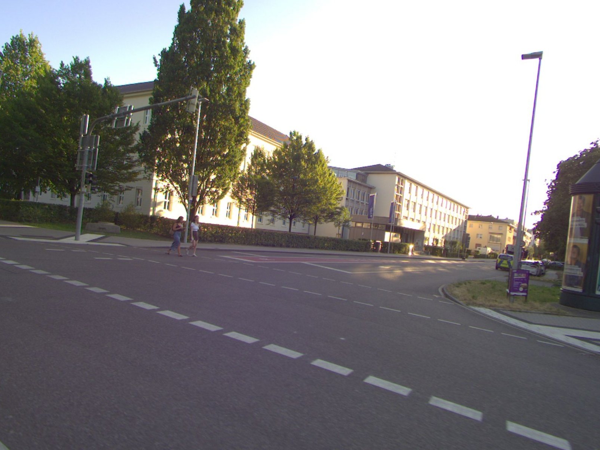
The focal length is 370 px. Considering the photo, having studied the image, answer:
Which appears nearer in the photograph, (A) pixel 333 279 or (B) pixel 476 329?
(B) pixel 476 329

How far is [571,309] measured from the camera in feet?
44.0

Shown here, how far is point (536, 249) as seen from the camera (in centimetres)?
3326

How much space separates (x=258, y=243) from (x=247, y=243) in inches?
48.0

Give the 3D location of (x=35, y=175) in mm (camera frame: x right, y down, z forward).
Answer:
(-17212, -3089, 23889)

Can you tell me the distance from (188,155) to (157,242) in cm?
723

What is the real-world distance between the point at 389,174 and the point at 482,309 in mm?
58806

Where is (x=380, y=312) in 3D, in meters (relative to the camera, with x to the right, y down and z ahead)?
(1.91, 2.00, 8.81)

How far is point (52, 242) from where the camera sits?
15.3 meters

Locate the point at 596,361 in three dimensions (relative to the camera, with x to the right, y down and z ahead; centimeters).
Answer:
(555, 246, 695)

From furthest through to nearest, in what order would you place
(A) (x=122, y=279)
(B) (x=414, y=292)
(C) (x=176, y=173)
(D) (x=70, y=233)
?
1. (C) (x=176, y=173)
2. (D) (x=70, y=233)
3. (B) (x=414, y=292)
4. (A) (x=122, y=279)

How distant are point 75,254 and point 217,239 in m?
13.5

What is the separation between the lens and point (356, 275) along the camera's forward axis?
17.2 metres

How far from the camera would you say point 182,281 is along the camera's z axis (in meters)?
9.27

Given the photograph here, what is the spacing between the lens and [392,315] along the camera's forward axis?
28.1ft

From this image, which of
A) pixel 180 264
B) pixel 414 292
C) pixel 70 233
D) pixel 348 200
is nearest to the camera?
pixel 180 264

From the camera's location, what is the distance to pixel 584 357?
7224 millimetres

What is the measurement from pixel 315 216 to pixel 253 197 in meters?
11.2

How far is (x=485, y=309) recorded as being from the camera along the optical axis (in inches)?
471

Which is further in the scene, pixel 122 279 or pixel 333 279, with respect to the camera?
pixel 333 279

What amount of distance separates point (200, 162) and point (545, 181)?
3371 cm

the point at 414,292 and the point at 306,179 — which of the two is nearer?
the point at 414,292

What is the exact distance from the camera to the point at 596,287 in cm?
1308
